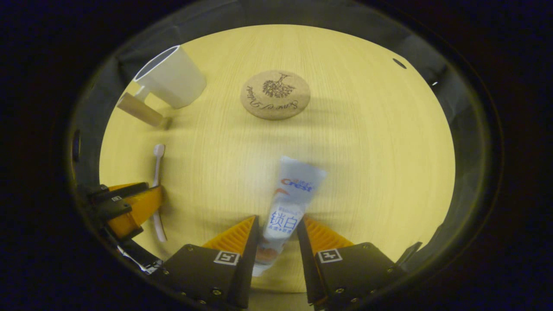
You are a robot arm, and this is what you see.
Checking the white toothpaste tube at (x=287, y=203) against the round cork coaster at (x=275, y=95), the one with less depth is the white toothpaste tube.
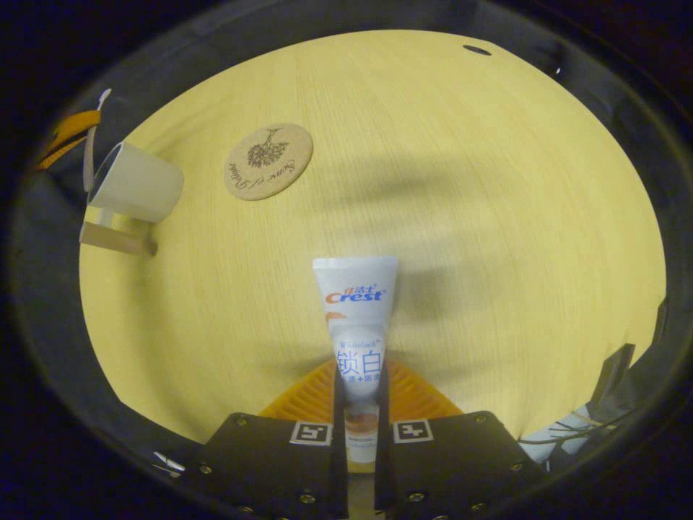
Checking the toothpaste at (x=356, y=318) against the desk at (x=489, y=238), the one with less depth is the toothpaste.
